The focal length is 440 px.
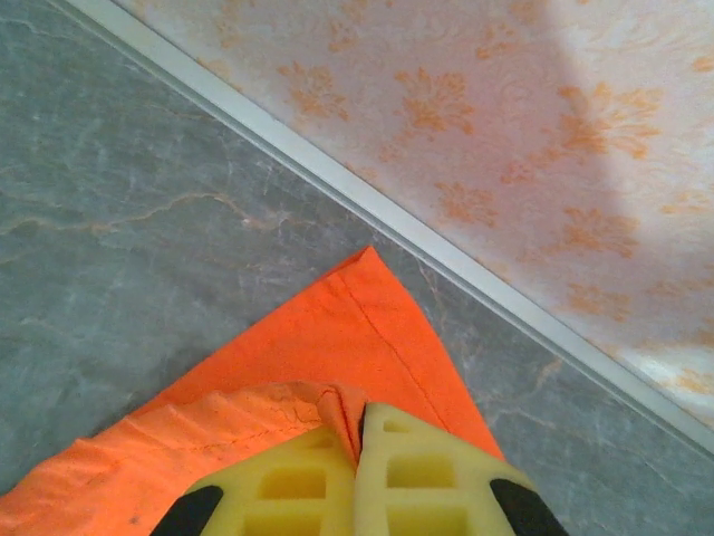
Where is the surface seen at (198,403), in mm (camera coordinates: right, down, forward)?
(-90, 78, 255)

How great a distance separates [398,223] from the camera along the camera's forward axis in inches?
14.19

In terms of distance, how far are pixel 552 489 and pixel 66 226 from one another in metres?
0.412

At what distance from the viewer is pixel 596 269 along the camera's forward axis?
0.330m

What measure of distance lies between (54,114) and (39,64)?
1.44 inches

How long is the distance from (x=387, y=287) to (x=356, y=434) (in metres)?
0.256

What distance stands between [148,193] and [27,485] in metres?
0.181

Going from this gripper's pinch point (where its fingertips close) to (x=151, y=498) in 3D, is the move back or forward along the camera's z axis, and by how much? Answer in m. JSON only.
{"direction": "forward", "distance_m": 0.145}

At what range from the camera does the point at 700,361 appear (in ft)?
1.206

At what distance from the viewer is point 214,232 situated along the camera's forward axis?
0.306m

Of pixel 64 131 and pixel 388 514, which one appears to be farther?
pixel 64 131

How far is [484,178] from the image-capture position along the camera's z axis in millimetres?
304

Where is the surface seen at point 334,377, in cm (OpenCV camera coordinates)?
(-1.2, 7.5, 30.4)

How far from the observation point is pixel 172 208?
299 millimetres

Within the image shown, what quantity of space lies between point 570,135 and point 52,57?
0.334m

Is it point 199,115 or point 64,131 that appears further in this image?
point 199,115

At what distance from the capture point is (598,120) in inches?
8.95

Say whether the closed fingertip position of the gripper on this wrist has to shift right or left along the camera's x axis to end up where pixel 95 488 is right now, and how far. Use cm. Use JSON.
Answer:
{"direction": "left", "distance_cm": 14.0}

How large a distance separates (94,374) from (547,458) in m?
0.347

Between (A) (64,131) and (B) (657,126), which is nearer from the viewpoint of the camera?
(B) (657,126)

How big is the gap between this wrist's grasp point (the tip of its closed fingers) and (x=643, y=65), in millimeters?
208

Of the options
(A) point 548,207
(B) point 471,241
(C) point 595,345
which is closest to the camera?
(A) point 548,207

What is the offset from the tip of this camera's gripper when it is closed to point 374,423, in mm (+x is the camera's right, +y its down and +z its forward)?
(3, -5, -9)

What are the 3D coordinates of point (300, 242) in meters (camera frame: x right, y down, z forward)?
(-0.038, -0.019, 0.326)

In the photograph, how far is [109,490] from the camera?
235 millimetres

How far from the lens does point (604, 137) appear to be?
0.234 m

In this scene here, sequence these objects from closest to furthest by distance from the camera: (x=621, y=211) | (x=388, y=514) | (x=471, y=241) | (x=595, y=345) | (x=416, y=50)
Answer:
(x=388, y=514) → (x=416, y=50) → (x=621, y=211) → (x=471, y=241) → (x=595, y=345)
